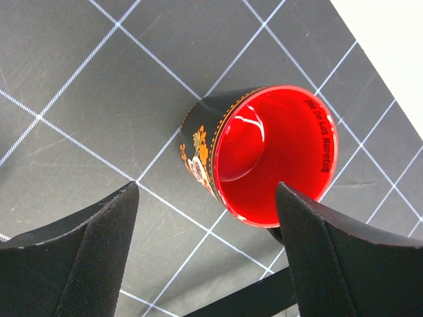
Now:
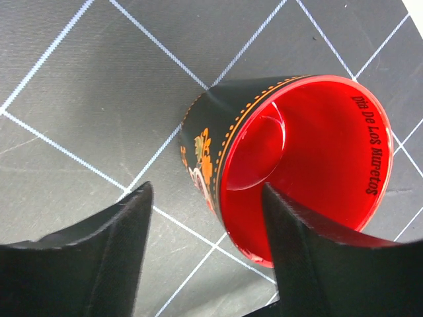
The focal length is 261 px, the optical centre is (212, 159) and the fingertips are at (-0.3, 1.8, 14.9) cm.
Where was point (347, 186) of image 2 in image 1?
[309, 168]
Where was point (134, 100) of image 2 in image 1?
[143, 108]
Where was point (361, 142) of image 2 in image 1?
[315, 134]
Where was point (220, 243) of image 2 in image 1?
[213, 228]
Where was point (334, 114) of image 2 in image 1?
[296, 114]
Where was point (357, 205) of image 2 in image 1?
[316, 181]
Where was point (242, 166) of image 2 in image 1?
[231, 159]
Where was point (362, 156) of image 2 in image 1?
[317, 144]
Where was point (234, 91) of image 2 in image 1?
[220, 99]
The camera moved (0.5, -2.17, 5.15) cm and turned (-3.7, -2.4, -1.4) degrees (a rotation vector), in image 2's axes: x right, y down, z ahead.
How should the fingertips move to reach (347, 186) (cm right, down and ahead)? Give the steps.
Match in image 1: (309, 168)
Lens distortion: small
With the camera's turn undone = (309, 168) rotated by (3.7, 2.4, 1.4) degrees = (322, 154)
Parallax in y = 154 − 186 = -32 px
Pixels from centre = 154 − 159 = -5 px
Depth = (focal length × move down − pixels from centre × move ahead) / parallax = (261 × (-2.17) − (-5) × 5.15) / (-32) = (-566.37 − (-25.75)) / (-32) = -540.62 / (-32) = 16.9 cm
Right of the camera ≈ 8.9 cm
Down from the camera ≈ 1.7 cm
Offset = (right, down, depth) − fingertips = (8.9, 1.7, 16.9) − (-0.3, 1.8, 14.9) = (9.2, -0.1, 2.0) cm
Is that point where the fingertips would close? no
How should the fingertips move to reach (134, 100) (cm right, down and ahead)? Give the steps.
Match in image 1: (143, 108)
Lens distortion: small
With the camera's turn undone = (143, 108) rotated by (3.7, 2.4, 1.4) degrees = (155, 89)
Parallax in x = 155 − 134 = 21 px
Pixels from centre = 155 − 212 = -57 px
Depth = (focal length × move right − pixels from centre × move ahead) / parallax = (261 × 0.5 − (-57) × 5.15) / 21 = (130.5 − (-293.55)) / 21 = 424.05 / 21 = 20.2 cm
Right of the camera = (x − centre x) × depth / focal length = (134 − 212) × 20.2 / 261 = -6.0 cm
Down from the camera = (y − centre y) × depth / focal length = (100 − 159) × 20.2 / 261 = -4.6 cm
Offset = (right, down, depth) − fingertips = (-6.0, -4.6, 20.2) − (-0.3, 1.8, 14.9) = (-5.7, -6.4, 5.3) cm
Is that point where the fingertips would close? no
